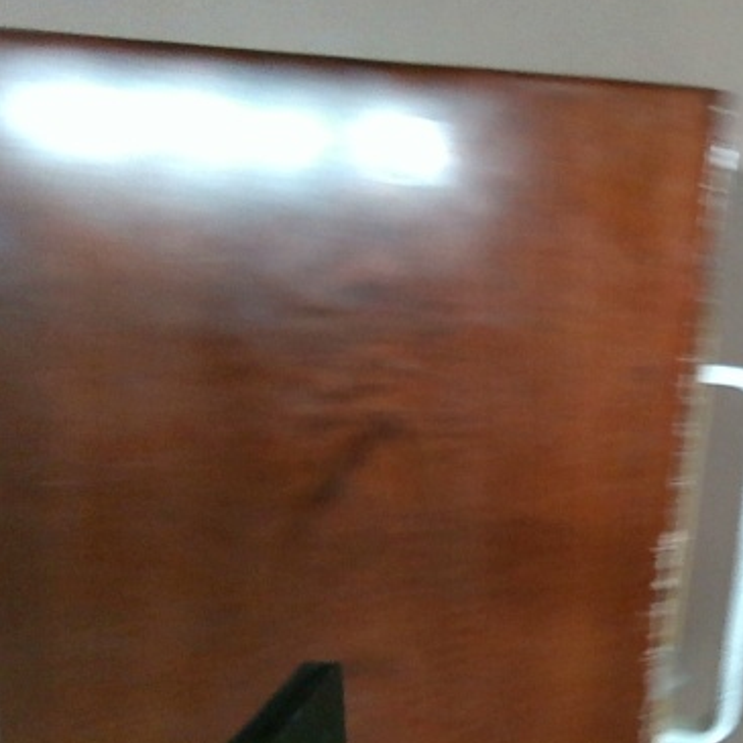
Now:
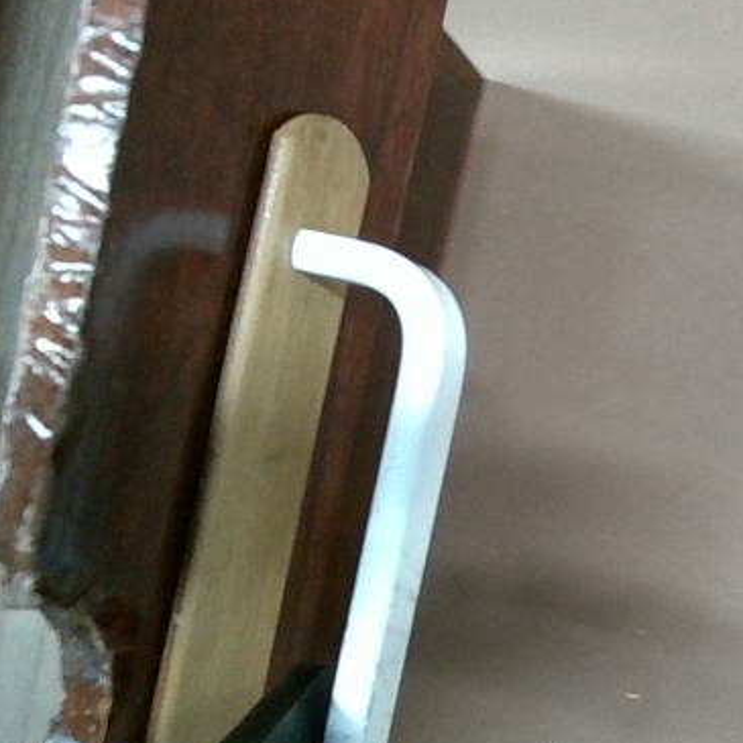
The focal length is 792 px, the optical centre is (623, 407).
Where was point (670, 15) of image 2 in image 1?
out of view
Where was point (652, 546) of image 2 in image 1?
out of view
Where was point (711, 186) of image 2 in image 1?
out of view
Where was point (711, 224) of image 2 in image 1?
out of view
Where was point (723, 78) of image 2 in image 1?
out of view
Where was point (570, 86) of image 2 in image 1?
out of view
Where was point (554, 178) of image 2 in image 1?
out of view
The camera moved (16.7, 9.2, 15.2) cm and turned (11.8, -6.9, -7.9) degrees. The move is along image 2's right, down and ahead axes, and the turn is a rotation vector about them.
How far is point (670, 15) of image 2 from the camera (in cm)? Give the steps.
Same point in image 1: out of view, so can't triangulate
Depth by eye ≈ 28.1 cm
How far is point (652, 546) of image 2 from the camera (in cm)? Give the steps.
Same point in image 1: out of view, so can't triangulate
Depth by eye ≈ 27.5 cm
